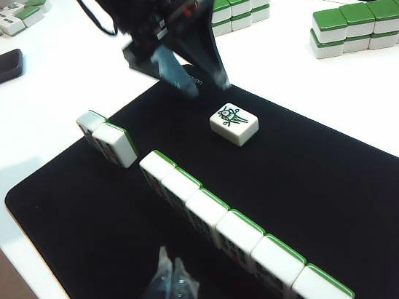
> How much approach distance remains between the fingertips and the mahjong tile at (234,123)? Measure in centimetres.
24.2 centimeters
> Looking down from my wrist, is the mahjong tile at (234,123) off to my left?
No
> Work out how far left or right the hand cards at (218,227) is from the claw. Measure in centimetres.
Right: 1.8 centimeters
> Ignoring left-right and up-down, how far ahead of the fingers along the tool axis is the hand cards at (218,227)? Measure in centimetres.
11.4 centimeters
